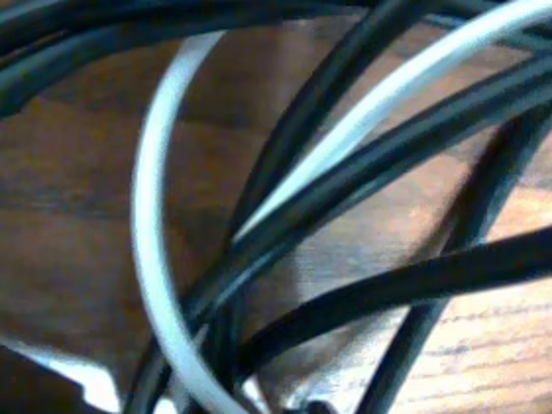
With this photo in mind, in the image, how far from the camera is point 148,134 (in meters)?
0.076

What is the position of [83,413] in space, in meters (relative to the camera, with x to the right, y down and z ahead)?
(-0.029, 0.031, 0.095)

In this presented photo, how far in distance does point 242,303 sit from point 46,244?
0.089ft

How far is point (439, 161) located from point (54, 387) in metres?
0.065

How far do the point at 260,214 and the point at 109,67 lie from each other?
0.99 inches

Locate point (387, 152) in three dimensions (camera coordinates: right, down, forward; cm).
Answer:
(1.2, -0.6, 7.1)

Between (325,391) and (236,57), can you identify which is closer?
(236,57)

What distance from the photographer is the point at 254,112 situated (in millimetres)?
83

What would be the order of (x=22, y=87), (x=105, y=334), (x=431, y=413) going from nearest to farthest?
1. (x=22, y=87)
2. (x=105, y=334)
3. (x=431, y=413)

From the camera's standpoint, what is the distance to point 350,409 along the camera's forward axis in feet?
0.361

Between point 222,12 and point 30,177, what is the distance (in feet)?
0.102

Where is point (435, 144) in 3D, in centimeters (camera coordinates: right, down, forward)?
(1.7, -0.7, 7.1)

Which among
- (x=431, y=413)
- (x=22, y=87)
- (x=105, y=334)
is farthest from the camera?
(x=431, y=413)

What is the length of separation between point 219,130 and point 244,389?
41mm

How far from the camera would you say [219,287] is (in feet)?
0.256

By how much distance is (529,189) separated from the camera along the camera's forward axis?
0.101m

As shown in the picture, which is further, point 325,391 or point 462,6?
point 325,391

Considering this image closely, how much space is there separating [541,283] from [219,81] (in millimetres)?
67

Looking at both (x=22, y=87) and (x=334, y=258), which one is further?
(x=334, y=258)

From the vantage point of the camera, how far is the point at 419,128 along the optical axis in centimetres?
7.0

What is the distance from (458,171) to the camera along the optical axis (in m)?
0.096

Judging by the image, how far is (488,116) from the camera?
0.070 m

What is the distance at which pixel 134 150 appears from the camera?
0.080 m
